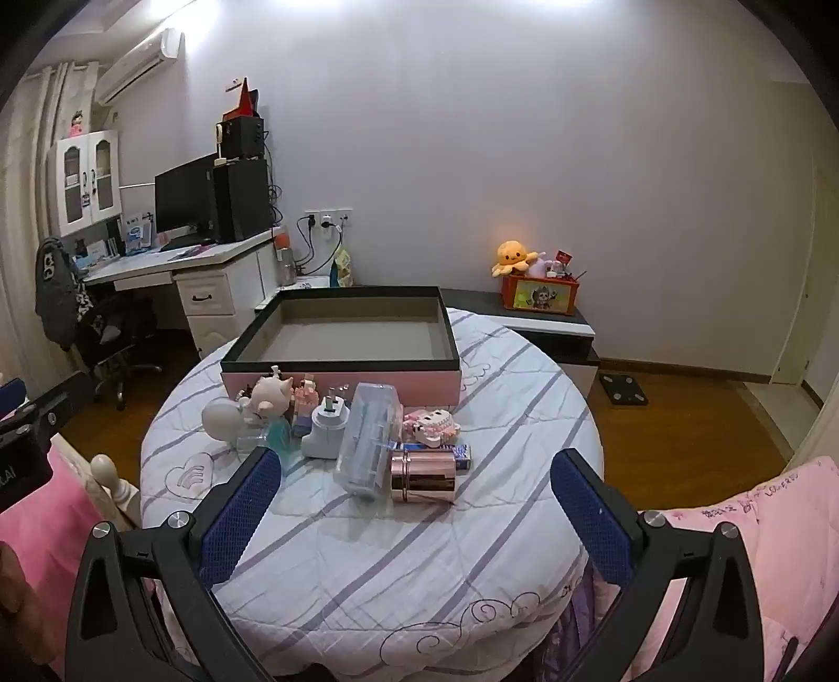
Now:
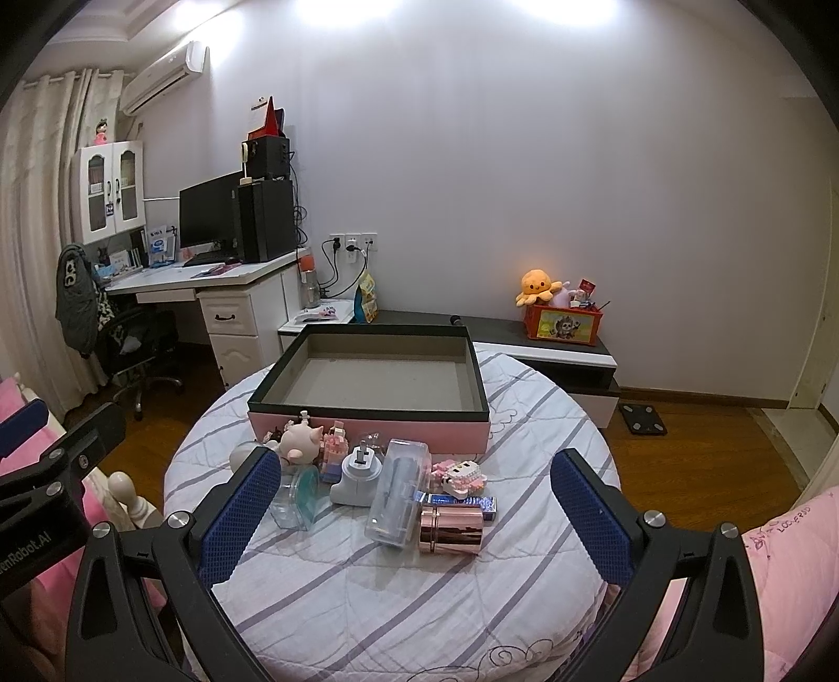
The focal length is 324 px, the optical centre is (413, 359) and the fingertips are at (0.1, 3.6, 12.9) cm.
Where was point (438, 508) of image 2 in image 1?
[409, 453]
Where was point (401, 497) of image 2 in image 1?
[370, 439]
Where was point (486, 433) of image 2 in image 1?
[458, 383]
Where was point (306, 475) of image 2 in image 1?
[277, 427]
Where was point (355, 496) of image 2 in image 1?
[326, 446]
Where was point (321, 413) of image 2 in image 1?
[292, 367]
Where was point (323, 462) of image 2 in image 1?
[294, 415]
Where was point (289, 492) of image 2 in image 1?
[259, 443]
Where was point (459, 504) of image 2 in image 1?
[431, 450]
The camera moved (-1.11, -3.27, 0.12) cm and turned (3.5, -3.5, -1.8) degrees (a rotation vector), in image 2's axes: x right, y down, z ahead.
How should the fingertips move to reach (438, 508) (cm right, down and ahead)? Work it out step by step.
Match in image 1: (409, 453)
Lens distortion: too large to triangulate
Depth by eye ≈ 25.2 cm
Right of the camera ≈ 2.1 cm
Down from the camera ≈ 12.5 cm
From the fingertips = (right, down, depth) − fingertips = (2.1, 12.5, 25.2) − (0.1, 3.6, 12.9) = (2.0, 8.9, 12.3) cm
If I closed now, would that point be between the fingertips? no
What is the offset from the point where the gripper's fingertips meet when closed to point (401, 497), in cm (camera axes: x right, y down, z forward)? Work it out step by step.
Match in image 1: (370, 439)
Lens distortion: too large to triangulate
Depth by eye ≈ 24.8 cm
Right of the camera ≈ -1.0 cm
Down from the camera ≈ 11.3 cm
From the fingertips = (right, down, depth) − fingertips = (-1.0, 11.3, 24.8) − (0.1, 3.6, 12.9) = (-1.1, 7.7, 11.9) cm
If I closed now, would that point be between the fingertips? no
